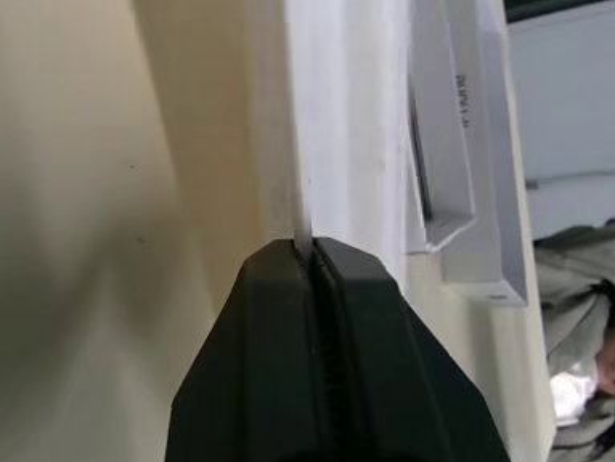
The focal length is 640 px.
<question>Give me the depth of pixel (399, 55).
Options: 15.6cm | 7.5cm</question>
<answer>15.6cm</answer>
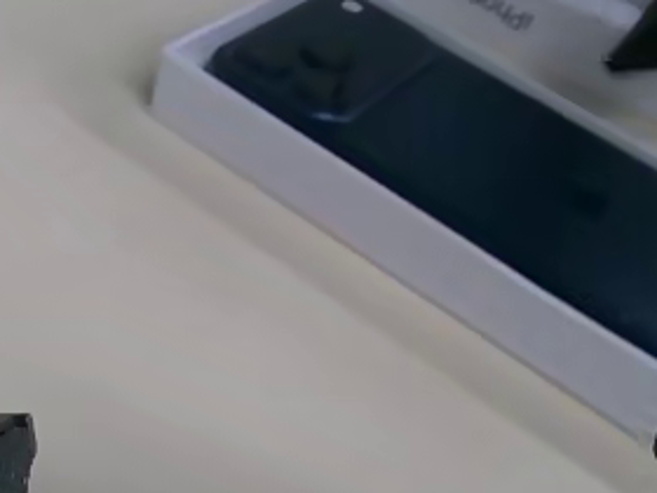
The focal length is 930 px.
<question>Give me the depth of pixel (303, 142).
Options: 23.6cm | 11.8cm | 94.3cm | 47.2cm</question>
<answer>23.6cm</answer>
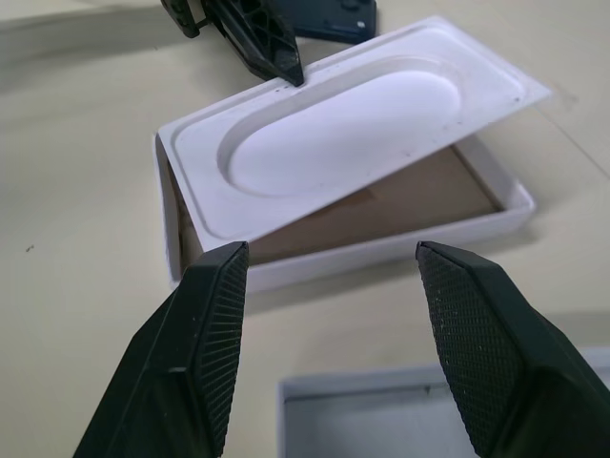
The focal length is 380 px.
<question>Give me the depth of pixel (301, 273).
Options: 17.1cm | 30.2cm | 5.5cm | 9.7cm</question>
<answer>17.1cm</answer>
